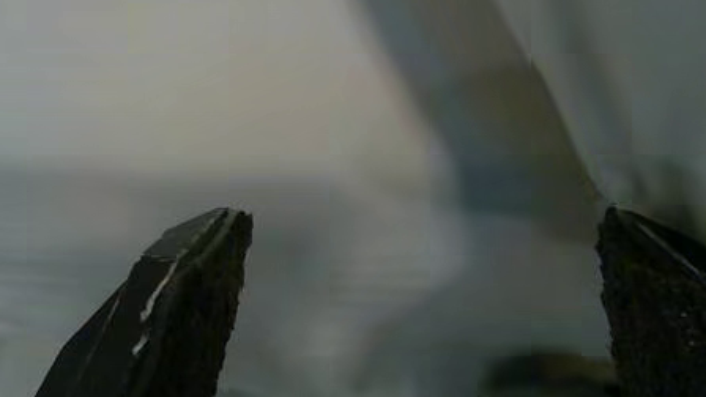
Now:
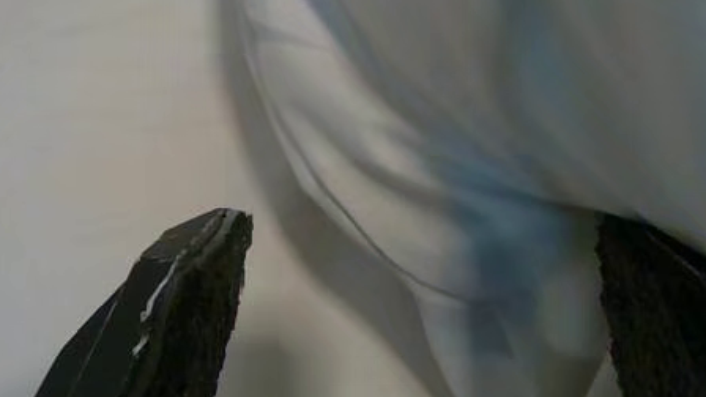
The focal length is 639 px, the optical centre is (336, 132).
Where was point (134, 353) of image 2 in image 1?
on the gripper
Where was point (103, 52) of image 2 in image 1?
out of view
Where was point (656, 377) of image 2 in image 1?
on the gripper
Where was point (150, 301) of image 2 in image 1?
on the gripper
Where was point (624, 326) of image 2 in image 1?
on the gripper
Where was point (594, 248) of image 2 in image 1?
on the gripper
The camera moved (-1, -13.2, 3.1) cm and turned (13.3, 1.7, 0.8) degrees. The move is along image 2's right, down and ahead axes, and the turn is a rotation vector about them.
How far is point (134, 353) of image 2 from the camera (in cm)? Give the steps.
Match in image 1: it moves with the camera, so can't triangulate
Estimated depth ≈ 7.2 cm
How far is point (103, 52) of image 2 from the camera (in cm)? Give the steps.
Match in image 1: out of view, so can't triangulate
Estimated depth ≈ 24.0 cm
